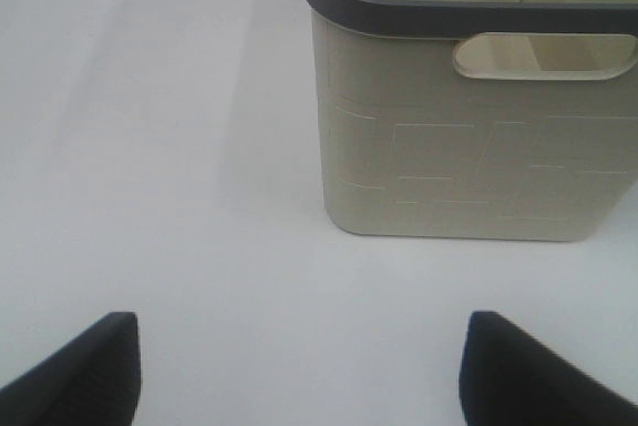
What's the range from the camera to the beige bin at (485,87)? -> The distance between the lens and the beige bin is 30.4 cm.
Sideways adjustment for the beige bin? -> Relative to the jaws, the side-to-side position of the beige bin is 10.5 cm to the right.
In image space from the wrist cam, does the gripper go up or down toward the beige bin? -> Per the wrist feed, pointing the jaws at the beige bin needs a move up.
